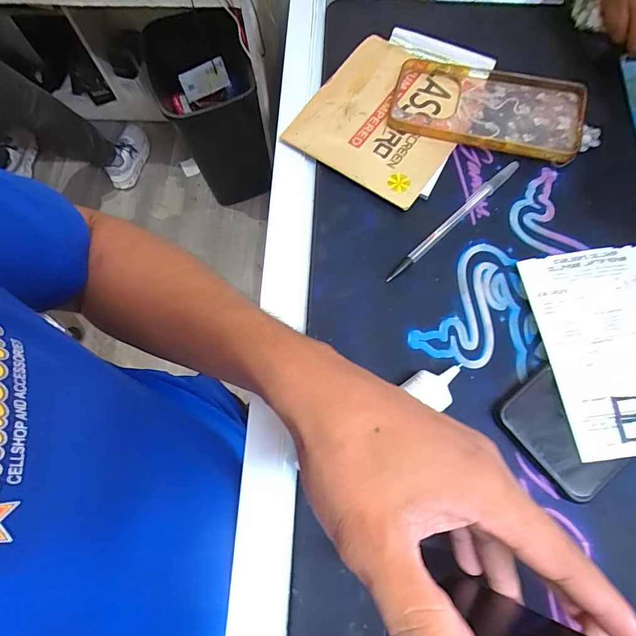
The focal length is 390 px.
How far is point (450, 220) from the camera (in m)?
0.329
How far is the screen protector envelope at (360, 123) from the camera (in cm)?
36.4
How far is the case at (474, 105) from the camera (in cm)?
36.1
